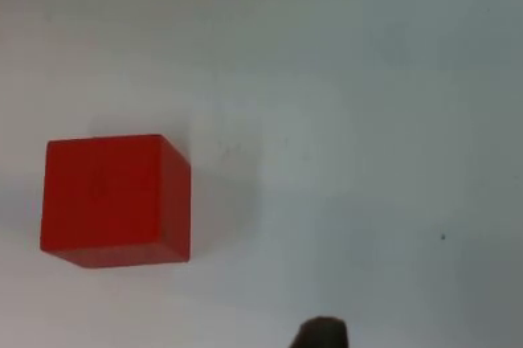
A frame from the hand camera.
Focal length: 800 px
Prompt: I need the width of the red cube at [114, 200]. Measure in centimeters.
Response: About 6.6 centimeters

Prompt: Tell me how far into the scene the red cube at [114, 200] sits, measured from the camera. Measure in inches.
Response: About 13.4 inches

